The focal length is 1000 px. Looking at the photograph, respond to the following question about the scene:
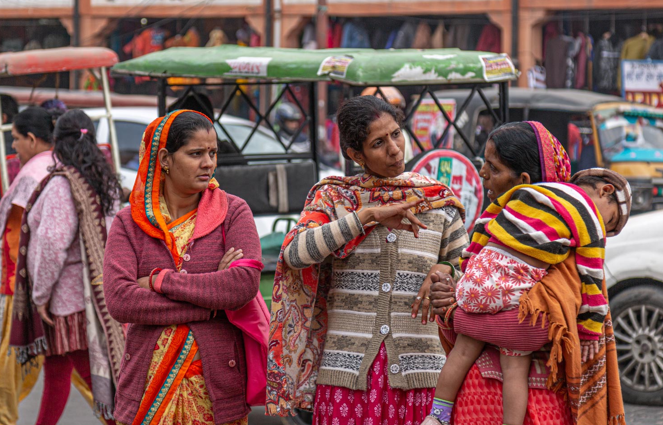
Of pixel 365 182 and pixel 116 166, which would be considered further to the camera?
pixel 116 166

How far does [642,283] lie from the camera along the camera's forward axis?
6.49m

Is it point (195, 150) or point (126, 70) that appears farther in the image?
point (126, 70)

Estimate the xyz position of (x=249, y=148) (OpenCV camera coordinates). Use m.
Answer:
(-0.95, -0.75, 11.71)

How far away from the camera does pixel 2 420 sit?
558 centimetres

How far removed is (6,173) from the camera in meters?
7.82

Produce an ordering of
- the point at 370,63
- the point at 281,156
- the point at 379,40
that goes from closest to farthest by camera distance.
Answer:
the point at 370,63
the point at 281,156
the point at 379,40

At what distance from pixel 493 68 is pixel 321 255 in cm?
334

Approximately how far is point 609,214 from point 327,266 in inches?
36.7

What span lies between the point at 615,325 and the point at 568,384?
391cm

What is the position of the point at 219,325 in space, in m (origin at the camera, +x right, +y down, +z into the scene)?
(-0.37, 0.37, 3.31)

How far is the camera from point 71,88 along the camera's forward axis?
73.7 ft

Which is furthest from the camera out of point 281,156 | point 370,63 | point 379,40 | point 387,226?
point 379,40

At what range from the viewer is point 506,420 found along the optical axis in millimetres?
2712

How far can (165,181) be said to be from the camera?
3374 mm

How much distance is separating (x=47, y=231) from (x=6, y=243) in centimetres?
69

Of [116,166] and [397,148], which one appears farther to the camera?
[116,166]

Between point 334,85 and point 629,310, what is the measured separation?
15.8 meters

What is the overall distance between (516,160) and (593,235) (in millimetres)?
303

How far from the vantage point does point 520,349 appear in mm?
2719

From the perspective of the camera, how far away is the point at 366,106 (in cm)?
318

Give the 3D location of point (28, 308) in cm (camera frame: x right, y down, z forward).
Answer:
(-152, 48, 507)

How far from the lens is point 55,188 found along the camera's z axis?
16.2ft
